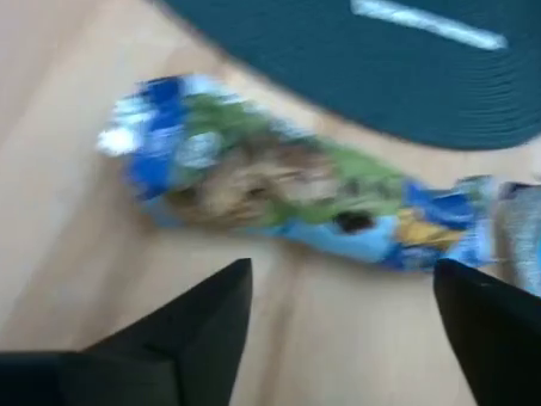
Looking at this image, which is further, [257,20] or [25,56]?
[257,20]

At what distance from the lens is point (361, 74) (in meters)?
0.152

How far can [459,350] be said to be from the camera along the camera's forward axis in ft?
0.292

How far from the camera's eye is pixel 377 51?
0.524 feet

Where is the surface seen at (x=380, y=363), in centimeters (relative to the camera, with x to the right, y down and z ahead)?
(3.5, 5.2, 12.0)

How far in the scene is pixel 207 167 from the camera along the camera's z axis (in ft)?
0.295

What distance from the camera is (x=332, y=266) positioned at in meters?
0.124

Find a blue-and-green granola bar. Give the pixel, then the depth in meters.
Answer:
(306, 204), 0.097 meters

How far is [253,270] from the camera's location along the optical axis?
0.115 meters

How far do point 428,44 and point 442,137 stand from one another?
0.048 meters

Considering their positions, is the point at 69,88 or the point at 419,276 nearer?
the point at 69,88

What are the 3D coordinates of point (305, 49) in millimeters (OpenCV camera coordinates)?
(13, -58, 146)

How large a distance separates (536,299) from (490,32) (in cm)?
17.6

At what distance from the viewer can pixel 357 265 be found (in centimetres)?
12.8

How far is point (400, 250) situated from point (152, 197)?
0.067 m

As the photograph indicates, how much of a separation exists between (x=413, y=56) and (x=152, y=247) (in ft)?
0.450

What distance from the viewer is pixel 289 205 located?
3.79 inches
